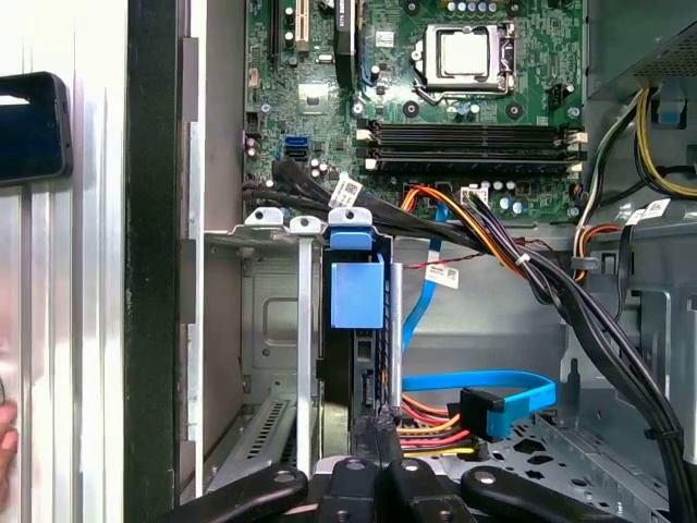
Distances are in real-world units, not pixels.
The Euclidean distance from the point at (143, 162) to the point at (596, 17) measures 332 mm.
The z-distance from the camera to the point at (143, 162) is 155 mm.
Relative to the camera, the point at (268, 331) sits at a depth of 325 mm.
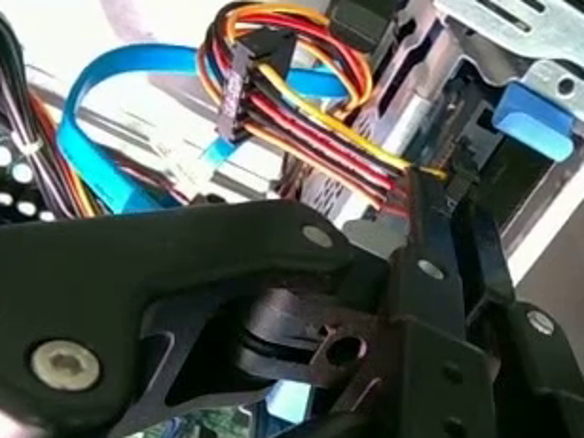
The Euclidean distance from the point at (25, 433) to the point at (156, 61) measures 134 mm.
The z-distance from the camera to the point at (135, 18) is 305 mm.
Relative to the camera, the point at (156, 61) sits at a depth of 189 mm.
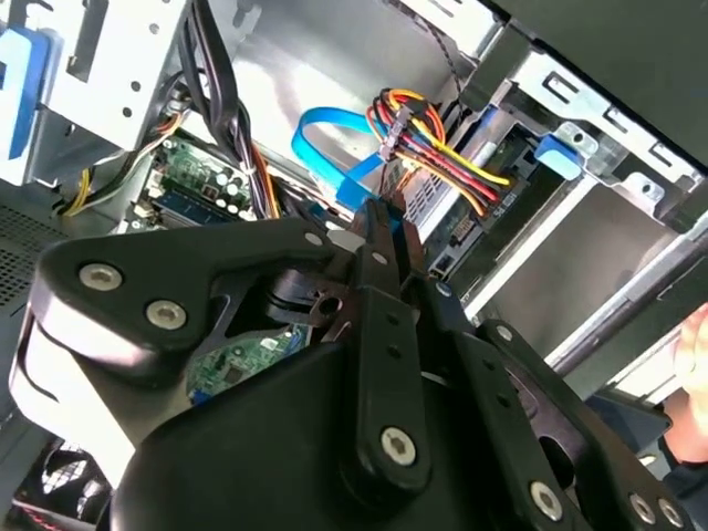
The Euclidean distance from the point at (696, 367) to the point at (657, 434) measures 100 mm.
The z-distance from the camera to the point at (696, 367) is 385 mm.
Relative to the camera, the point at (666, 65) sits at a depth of 131 mm.
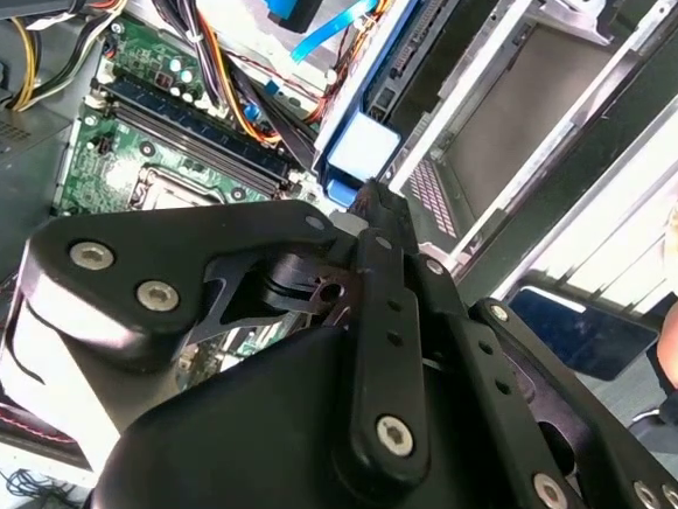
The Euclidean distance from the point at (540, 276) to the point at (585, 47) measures 242 mm.
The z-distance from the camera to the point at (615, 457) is 89 mm.
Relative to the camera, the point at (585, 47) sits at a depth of 221 mm.
